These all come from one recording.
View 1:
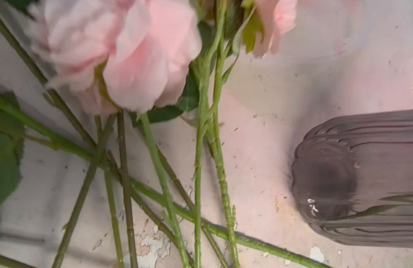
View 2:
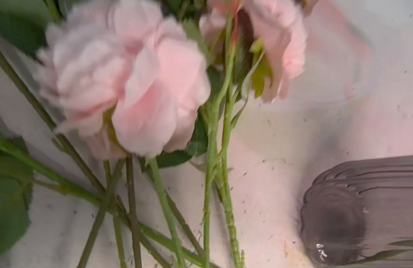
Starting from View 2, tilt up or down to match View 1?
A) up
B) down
B) down
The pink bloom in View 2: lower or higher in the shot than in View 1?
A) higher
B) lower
B) lower
